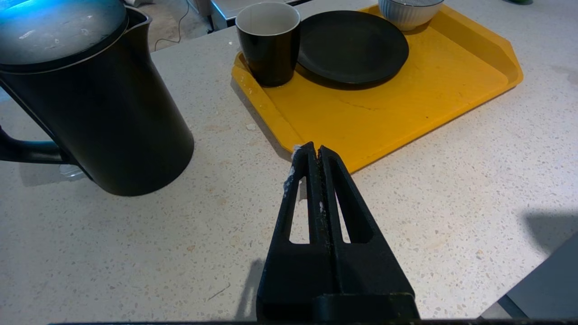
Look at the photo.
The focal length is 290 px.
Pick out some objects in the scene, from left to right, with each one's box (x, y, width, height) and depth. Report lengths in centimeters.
- black pitcher: [0, 0, 194, 195], 23.8 cm
- yellow tray: [232, 5, 291, 167], 50.6 cm
- black cup: [236, 2, 65, 85], 45.6 cm
- black plate: [298, 11, 111, 74], 51.9 cm

